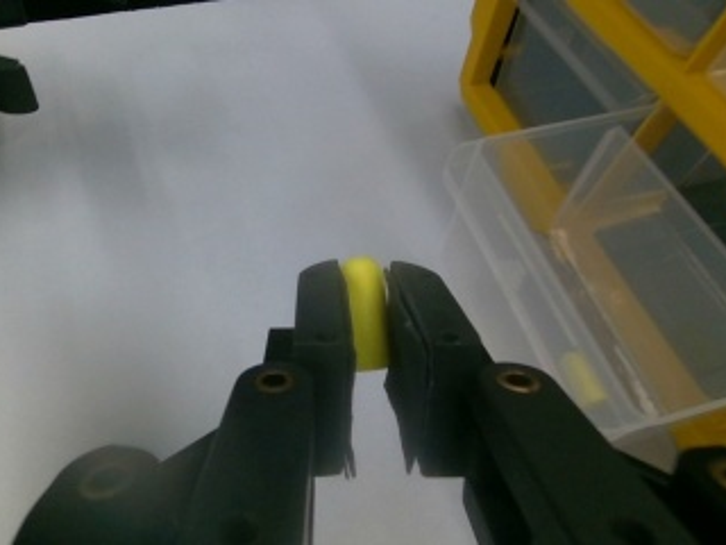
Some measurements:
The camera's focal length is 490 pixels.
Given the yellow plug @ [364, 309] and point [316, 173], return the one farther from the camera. From the camera's viewpoint, the farther of the yellow plug @ [364, 309] and point [316, 173] is point [316, 173].
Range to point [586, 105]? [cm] The camera is separated from point [586, 105] by 26.5 centimeters.
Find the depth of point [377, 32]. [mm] In this image, the depth of point [377, 32] is roughly 405 millimeters.
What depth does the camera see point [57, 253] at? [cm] The range from the camera to point [57, 253] is 27.2 centimeters.
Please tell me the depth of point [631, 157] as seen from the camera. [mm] Measured from the camera, point [631, 157] is 215 millimeters away.
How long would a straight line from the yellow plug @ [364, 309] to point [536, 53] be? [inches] The Euclidean distance from the yellow plug @ [364, 309] to point [536, 53] measures 10.4 inches.
